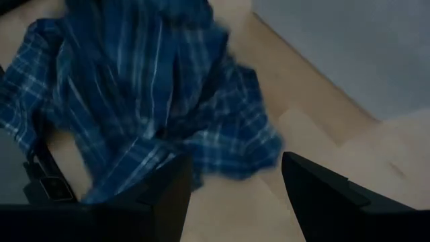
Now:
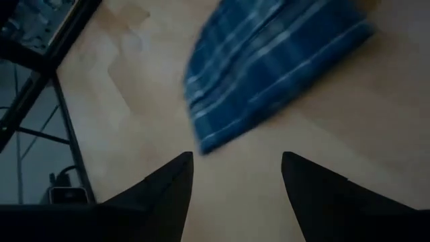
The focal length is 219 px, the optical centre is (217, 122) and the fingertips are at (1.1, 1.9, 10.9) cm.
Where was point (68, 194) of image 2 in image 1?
[53, 183]
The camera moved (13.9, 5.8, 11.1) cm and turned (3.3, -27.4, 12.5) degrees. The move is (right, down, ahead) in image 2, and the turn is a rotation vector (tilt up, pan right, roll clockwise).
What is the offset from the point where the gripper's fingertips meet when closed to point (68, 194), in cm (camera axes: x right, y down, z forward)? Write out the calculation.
Same point in image 1: (53, 183)
Lens distortion: small
Corrected for the turn = (53, 183) rotated by (-3.3, 27.4, -12.5) degrees = (193, 203)
Parallax in x = 193 - 68 = 125 px
Pixels from centre = 193 - 217 = -24 px
Depth = (focal length * move right - pixels from centre * move ahead) / parallax = (219 * 13.9 - (-24) * 11.1) / 125 = (3044.1 - (-266.4)) / 125 = 3310.5 / 125 = 26.5 cm
Right of the camera: about -18.2 cm
Down from the camera: about 8.9 cm
From the fingertips = (right, down, depth) - fingertips = (-18.2, 8.9, 26.5) - (1.1, 1.9, 10.9) = (-19.3, 7.0, 15.6) cm
Would closing now pinch that exact spot? no
